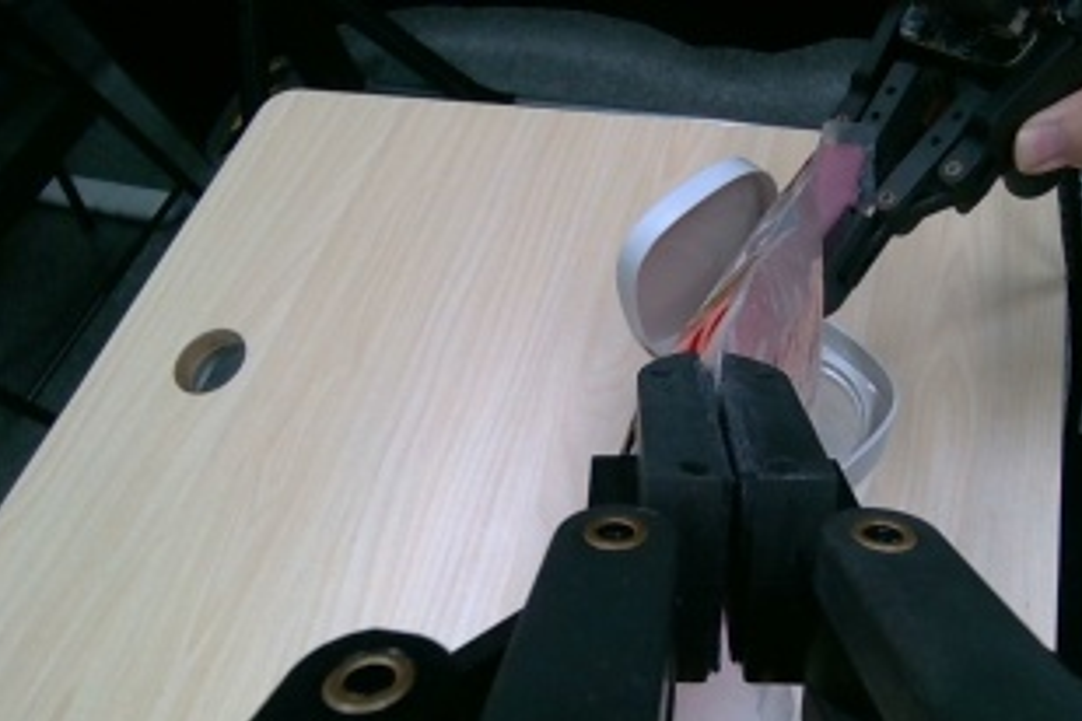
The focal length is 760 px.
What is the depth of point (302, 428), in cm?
46.0
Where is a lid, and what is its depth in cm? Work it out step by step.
Pixel: (688, 236)
Opposite edges: (628, 324), (741, 159)
Size in pixels = √((741 - 628)² + (324 - 159)²) = 200 px
True size ≈ 7.3 cm
Depth = focal length · true size / size in pixels = 760 · 7.3 / 200 = 27.7 cm
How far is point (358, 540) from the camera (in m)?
0.421
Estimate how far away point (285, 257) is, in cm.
52.7
